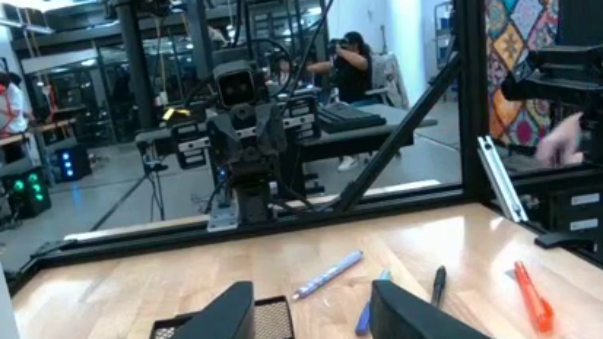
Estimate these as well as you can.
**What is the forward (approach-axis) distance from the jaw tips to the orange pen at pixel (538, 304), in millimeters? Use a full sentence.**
The fingertips would draw even with the orange pen at pixel (538, 304) after a forward move of 286 mm.

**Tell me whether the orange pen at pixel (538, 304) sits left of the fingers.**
no

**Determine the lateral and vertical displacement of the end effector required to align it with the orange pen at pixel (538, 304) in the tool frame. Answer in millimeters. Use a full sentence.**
The sideways and vertical offset from the gripper's axis to the orange pen at pixel (538, 304) is 243 mm right and 172 mm down.

